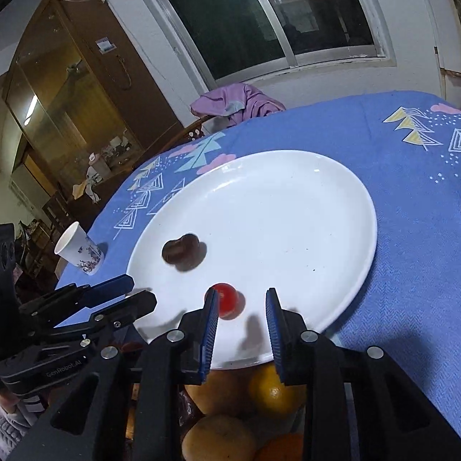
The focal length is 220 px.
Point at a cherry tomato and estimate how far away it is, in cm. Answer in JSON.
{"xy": [227, 292], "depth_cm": 16.6}
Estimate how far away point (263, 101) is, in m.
0.79
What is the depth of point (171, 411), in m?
0.04
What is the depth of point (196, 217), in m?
0.28
